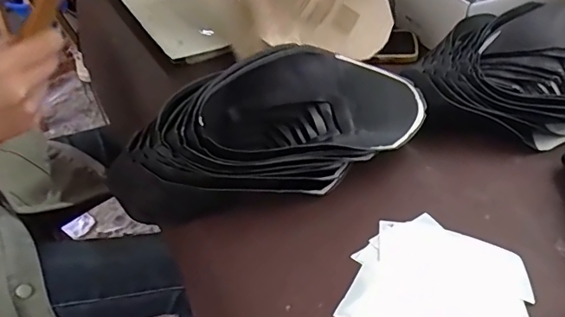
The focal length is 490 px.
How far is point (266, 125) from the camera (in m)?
0.481
